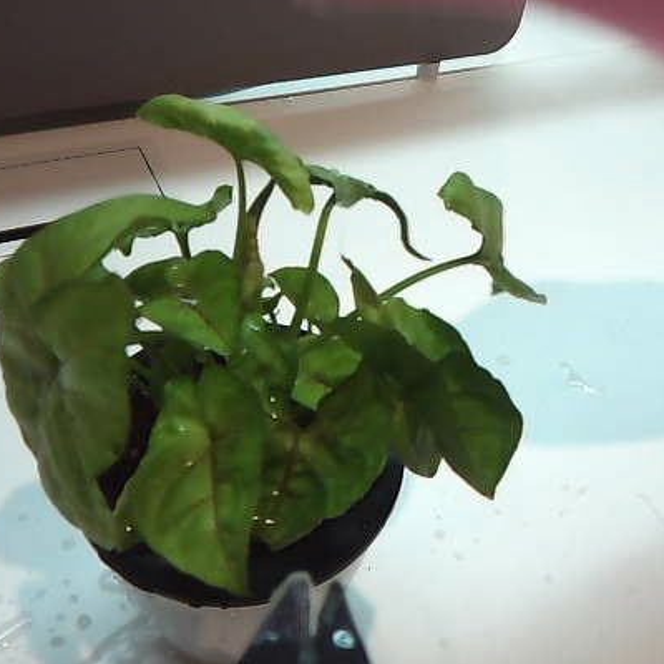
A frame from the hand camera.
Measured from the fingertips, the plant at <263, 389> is 0.13 m away.
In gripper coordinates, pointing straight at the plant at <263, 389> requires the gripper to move down.
